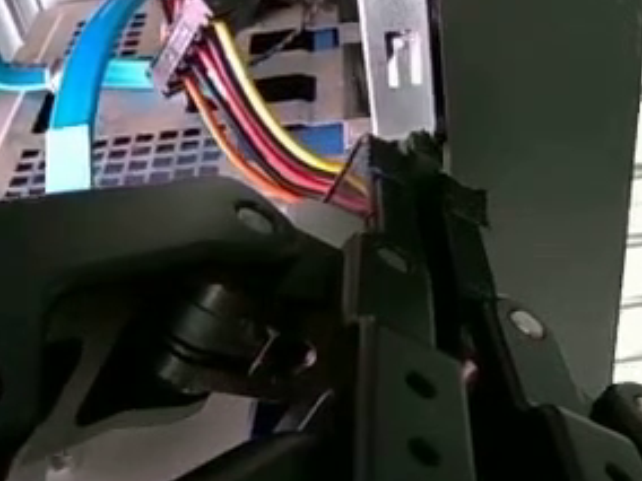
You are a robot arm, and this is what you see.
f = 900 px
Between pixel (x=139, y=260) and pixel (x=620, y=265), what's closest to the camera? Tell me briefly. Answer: Pixel (x=139, y=260), by the look of it.
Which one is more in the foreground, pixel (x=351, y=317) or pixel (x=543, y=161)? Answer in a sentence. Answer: Pretty sure it's pixel (x=351, y=317).
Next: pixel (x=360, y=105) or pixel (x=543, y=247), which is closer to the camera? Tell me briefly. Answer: Pixel (x=543, y=247), by the look of it.
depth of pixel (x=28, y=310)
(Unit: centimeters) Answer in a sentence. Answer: It's 8.0 cm away.
